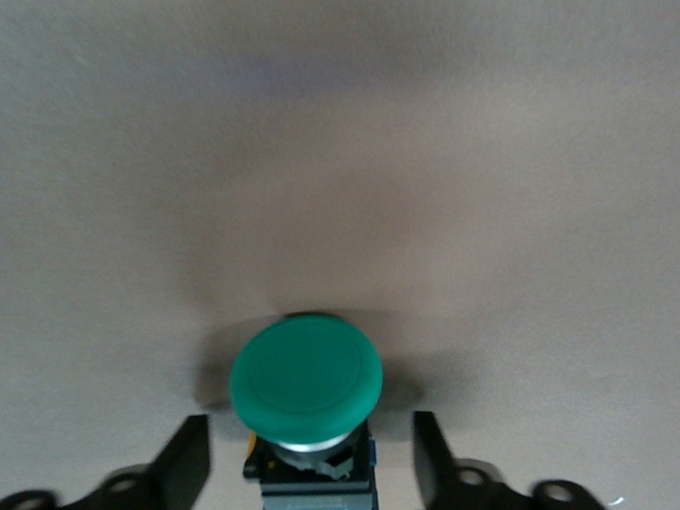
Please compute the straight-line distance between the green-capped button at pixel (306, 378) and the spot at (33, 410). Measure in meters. about 0.104m
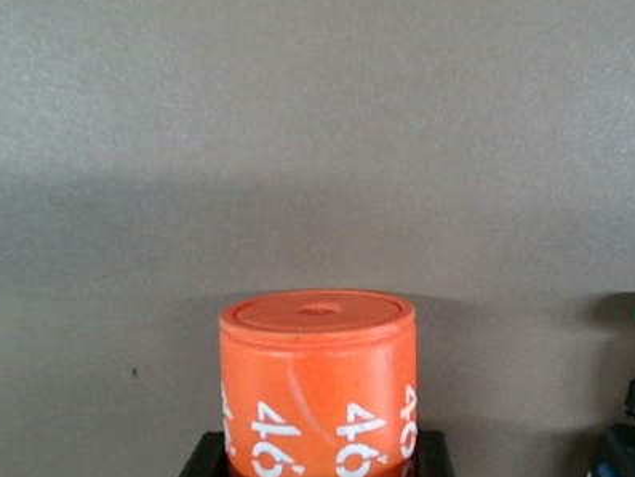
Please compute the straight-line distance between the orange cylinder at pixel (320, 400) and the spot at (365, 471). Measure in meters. about 0.019m
